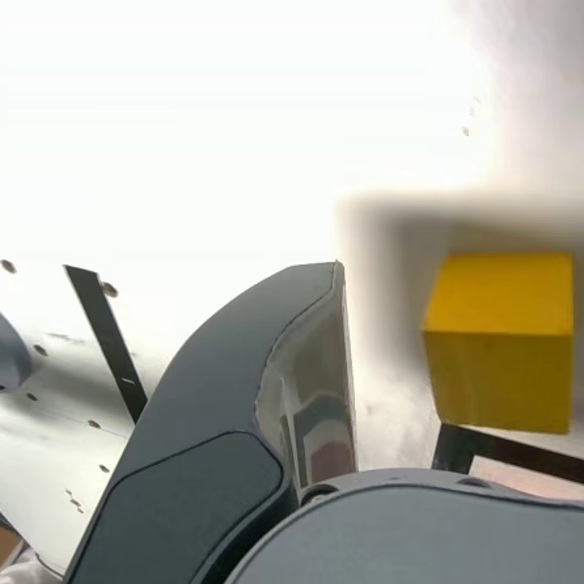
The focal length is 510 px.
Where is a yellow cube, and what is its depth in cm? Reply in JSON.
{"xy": [498, 320], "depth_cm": 14.2}
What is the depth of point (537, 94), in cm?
13.4
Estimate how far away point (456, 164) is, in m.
0.153
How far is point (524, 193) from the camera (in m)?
0.151
